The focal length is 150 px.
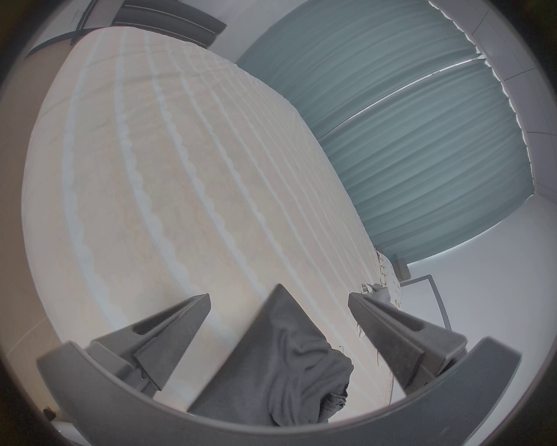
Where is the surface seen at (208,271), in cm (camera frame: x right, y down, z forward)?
(-7.9, 5.4, 15.8)

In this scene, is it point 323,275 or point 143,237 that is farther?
point 323,275

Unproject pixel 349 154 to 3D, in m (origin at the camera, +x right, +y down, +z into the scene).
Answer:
(0.706, -0.677, 1.331)

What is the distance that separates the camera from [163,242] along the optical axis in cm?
13.1

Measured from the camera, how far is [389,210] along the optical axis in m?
1.320

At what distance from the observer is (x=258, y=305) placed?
0.186 m

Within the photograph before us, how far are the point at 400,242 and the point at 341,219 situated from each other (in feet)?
4.243

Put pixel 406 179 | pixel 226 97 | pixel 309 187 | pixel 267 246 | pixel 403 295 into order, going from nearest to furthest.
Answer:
pixel 267 246 < pixel 226 97 < pixel 309 187 < pixel 403 295 < pixel 406 179

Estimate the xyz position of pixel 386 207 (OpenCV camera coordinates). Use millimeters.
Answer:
(1106, -161, 1326)

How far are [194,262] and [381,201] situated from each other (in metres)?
1.661

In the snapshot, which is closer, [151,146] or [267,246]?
[151,146]

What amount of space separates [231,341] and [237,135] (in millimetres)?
367

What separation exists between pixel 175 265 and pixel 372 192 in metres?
1.646

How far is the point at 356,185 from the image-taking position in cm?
140.4

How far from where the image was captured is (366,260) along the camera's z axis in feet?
2.607

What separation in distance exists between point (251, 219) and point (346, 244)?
47.2 cm

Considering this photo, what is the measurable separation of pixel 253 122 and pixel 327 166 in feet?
2.396

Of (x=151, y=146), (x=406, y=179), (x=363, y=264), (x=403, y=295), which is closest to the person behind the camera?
(x=151, y=146)

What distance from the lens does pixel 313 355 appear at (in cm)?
17.7

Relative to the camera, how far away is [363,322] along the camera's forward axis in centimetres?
6.9

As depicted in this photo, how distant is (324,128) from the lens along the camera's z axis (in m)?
1.341

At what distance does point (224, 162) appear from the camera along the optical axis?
241mm

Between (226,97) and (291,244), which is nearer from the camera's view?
(291,244)
